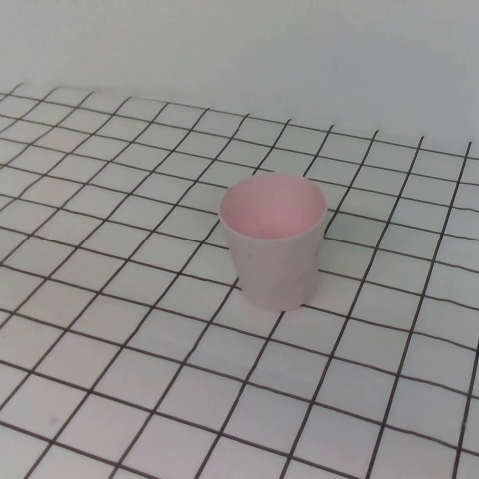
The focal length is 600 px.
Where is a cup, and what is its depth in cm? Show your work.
Location: (273, 212)
Endpoints: (261, 307), (277, 174)
Span in the image = √((277 - 261)² + (307 - 174)²) = 134 px
Real span ≈ 10.2 cm
Depth = focal length × real span / span in the image = 600 × 10.2 / 134 = 45.7 cm
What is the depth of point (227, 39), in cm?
60.8
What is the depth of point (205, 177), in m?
0.58
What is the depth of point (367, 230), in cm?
51.8
